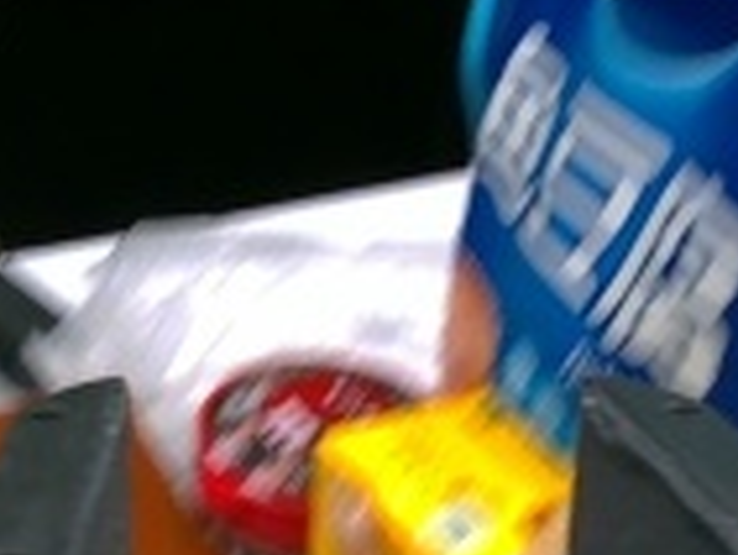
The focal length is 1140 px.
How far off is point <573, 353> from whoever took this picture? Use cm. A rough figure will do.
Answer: 25 cm.
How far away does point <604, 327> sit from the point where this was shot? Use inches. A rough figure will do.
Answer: 9 in.
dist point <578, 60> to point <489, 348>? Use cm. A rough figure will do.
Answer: 7 cm.
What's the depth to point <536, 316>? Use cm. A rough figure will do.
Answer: 26 cm.
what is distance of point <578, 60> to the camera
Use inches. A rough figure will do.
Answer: 10 in.
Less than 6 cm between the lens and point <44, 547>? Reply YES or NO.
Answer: NO.
